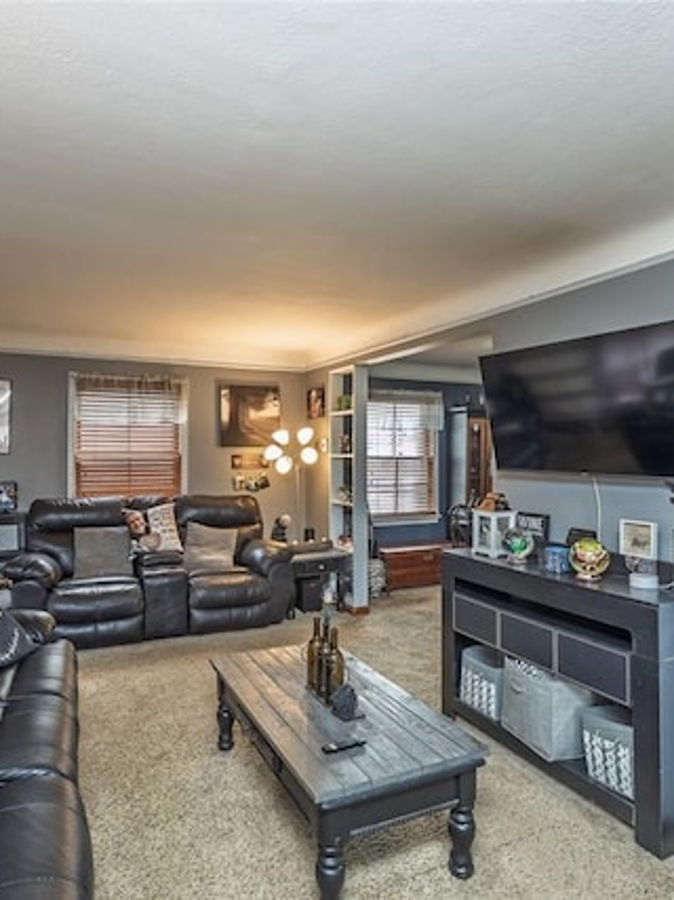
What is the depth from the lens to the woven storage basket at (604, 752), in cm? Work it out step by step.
Opposite edges: (608, 704), (609, 789)
Real size across the line of sight ≈ 33.9 cm
Size in the image = sqrt((609 - 608)^2 + (789 - 704)^2) = 85 px
Focal length ≈ 590 px
Depth = focal length * real size / size in the image = 590 * 33.9 / 85 = 235.3 cm
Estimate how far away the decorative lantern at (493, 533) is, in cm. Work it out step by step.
Opposite edges: (493, 510), (493, 558)
Real size across the line of sight ≈ 25.5 cm
Size in the image = 558 - 510 = 48 px
Depth = focal length * real size / size in the image = 590 * 25.5 / 48 = 313.4 cm
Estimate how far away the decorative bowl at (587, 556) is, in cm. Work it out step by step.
Opposite edges: (589, 537), (589, 581)
Real size across the line of sight ≈ 18.7 cm
Size in the image = 581 - 537 = 44 px
Depth = focal length * real size / size in the image = 590 * 18.7 / 44 = 250.8 cm
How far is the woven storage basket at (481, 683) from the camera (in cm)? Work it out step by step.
Opposite edges: (482, 645), (478, 712)
Real size across the line of sight ≈ 34.2 cm
Size in the image = sqrt((482 - 478)^2 + (712 - 645)^2) = 67 px
Depth = focal length * real size / size in the image = 590 * 34.2 / 67 = 301.2 cm
